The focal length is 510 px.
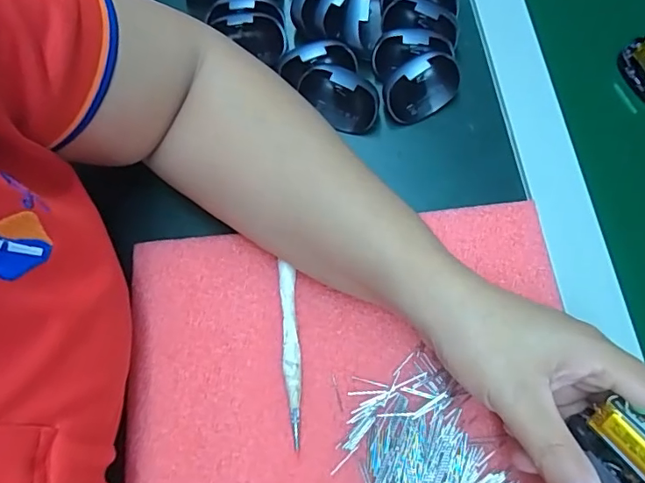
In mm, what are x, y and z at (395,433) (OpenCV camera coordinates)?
(42, 108, 297)

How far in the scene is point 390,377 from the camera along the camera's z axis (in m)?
0.30

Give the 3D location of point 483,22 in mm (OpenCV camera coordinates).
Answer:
(128, -175, 387)

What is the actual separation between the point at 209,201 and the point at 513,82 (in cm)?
24.0

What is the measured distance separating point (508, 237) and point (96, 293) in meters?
0.24

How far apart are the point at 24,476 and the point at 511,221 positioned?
0.28 m

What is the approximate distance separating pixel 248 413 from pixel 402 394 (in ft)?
0.29

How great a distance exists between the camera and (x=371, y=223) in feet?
0.89

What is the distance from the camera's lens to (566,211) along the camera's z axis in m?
0.34

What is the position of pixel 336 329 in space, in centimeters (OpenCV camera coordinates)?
(1.0, 5.3, 31.6)

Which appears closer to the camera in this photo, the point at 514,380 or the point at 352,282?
the point at 514,380

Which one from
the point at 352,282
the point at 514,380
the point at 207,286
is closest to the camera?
the point at 514,380

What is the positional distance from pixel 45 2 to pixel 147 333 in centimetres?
18.8

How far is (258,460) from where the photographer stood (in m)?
0.30

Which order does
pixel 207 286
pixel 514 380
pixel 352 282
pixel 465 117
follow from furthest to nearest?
pixel 465 117 > pixel 207 286 > pixel 352 282 > pixel 514 380

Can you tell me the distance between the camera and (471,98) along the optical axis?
0.37 m

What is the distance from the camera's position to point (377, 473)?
0.29 m

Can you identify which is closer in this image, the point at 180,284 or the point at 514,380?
the point at 514,380

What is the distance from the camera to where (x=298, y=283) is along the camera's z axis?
0.33 metres

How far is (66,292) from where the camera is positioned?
0.23m

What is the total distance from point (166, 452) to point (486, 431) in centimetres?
18.0

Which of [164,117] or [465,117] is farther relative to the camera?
[465,117]

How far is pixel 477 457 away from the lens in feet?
0.95
